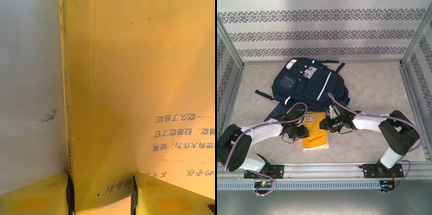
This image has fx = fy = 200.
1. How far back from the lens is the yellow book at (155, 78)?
6.8 cm
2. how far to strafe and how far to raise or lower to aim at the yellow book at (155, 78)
1.8 cm right and 5.2 cm up
